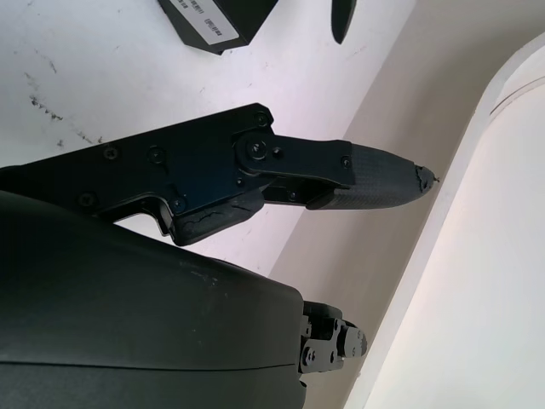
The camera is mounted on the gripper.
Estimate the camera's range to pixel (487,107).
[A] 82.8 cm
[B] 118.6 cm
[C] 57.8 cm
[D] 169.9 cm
A
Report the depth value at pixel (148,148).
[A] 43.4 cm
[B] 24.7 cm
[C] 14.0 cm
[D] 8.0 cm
D
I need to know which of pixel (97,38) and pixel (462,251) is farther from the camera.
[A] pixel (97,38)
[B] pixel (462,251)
B
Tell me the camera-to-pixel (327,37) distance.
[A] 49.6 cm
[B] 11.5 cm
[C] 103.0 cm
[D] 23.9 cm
A
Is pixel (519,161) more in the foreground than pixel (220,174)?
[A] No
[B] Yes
A
